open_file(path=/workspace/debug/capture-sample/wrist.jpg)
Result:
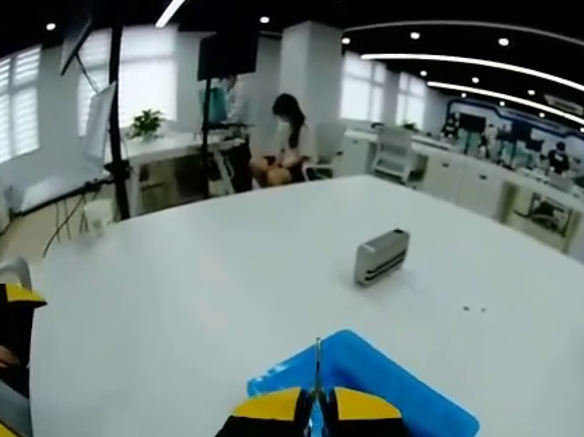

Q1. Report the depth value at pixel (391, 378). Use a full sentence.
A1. Pixel (391, 378) has a depth from the camera of 22.1 centimeters.

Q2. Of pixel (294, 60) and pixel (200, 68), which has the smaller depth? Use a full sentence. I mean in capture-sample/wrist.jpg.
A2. Between pixel (200, 68) and pixel (294, 60), the nearer to the camera turns out to be pixel (200, 68).

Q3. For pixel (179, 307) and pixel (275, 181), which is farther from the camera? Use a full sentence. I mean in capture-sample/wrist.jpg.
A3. Of pixel (179, 307) and pixel (275, 181), the more remote from the camera is pixel (275, 181).

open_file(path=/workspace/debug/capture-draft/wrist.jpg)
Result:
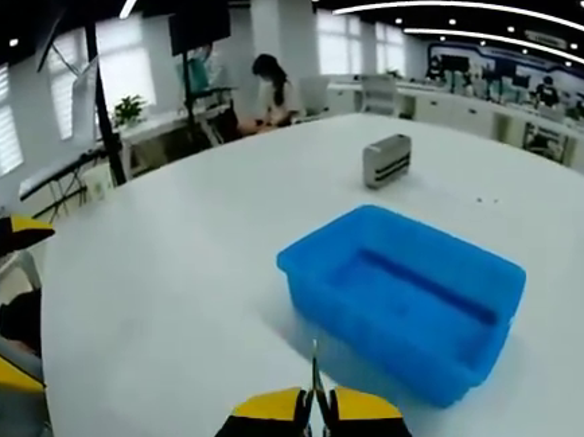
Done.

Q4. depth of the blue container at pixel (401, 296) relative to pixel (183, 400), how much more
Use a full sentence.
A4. Behind pixel (183, 400), at a greater camera distance, sits the blue container at pixel (401, 296), by 6.6 centimeters.

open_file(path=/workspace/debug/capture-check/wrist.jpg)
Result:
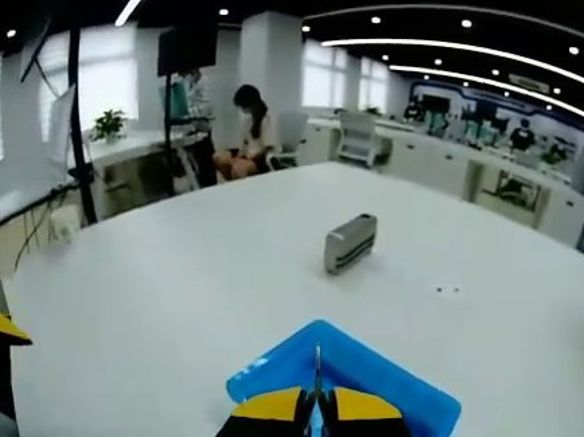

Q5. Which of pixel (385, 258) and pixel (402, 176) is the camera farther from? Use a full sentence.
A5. Depth comparison of pixel (385, 258) and pixel (402, 176): the farther is pixel (402, 176).

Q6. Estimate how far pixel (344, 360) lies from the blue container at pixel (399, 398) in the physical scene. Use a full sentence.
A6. The segment joining the blue container at pixel (399, 398) and pixel (344, 360) has a length of 6.9 centimeters.

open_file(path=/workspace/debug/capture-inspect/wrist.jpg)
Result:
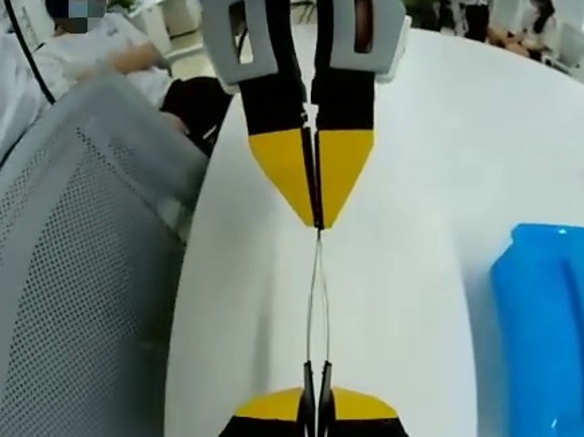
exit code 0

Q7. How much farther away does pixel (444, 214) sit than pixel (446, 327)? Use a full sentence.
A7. The distance from the camera to pixel (444, 214) exceeds that to pixel (446, 327) by 5.4 centimeters.

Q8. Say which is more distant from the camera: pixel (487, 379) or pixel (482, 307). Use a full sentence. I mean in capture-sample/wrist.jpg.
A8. Comparing pixel (482, 307) and pixel (487, 379), the more distant object is pixel (482, 307).

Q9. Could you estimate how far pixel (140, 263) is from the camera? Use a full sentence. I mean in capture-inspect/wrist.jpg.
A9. Pixel (140, 263) sits 23.6 centimeters from the camera.

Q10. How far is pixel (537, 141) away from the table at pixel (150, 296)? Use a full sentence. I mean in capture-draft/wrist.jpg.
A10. Measured in 3D, the distance from pixel (537, 141) to the table at pixel (150, 296) is 507.7 centimeters.

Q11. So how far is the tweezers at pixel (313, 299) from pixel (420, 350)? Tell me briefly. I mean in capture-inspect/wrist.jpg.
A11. Straight-line distance, the tweezers at pixel (313, 299) to pixel (420, 350): 8.3 centimeters.

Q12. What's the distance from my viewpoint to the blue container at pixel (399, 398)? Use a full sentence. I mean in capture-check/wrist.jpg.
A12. Seen from the camera, the blue container at pixel (399, 398) lies at a depth of 21.2 centimeters.

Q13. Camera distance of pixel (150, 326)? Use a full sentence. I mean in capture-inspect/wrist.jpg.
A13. The range from the camera to pixel (150, 326) is 22.7 centimeters.

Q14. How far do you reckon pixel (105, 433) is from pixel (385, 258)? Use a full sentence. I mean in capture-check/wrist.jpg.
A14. The 3D distance between pixel (105, 433) and pixel (385, 258) comes to 49.2 centimeters.

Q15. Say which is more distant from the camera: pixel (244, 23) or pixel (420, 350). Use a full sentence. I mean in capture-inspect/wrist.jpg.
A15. Of the two, pixel (244, 23) and pixel (420, 350), the farther is pixel (420, 350).

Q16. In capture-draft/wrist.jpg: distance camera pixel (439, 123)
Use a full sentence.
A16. The picture puts pixel (439, 123) at a depth of 229.5 centimeters.

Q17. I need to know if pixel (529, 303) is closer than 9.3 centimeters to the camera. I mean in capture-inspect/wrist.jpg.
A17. No.

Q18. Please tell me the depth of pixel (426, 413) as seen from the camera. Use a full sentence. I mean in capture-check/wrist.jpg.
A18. The picture puts pixel (426, 413) at a depth of 19.0 centimeters.

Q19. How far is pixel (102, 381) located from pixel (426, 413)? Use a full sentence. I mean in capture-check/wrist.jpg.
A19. The distance of pixel (102, 381) from pixel (426, 413) is about 34.1 centimeters.

